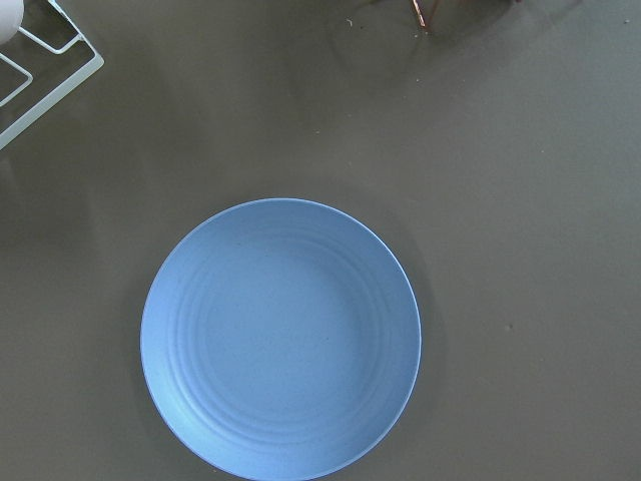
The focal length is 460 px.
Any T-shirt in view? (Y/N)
N.
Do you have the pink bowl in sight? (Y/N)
N.
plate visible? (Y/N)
Y.
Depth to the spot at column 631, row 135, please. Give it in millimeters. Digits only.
412
